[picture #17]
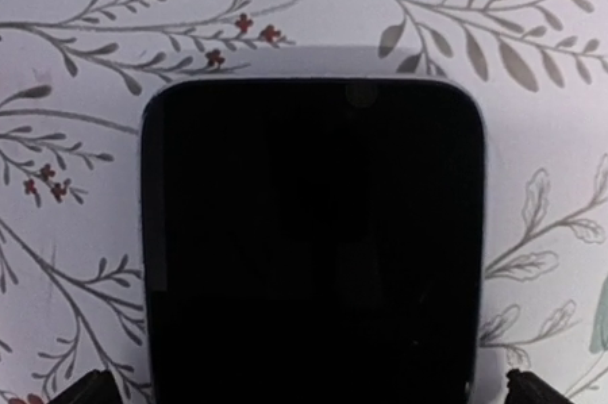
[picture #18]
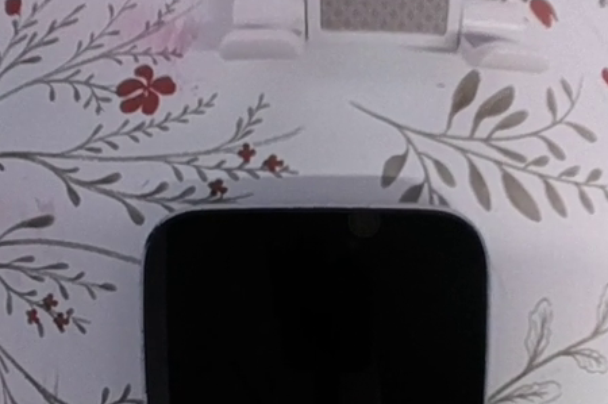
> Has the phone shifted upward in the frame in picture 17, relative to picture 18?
Yes
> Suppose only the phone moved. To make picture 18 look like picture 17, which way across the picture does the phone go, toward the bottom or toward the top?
Toward the top
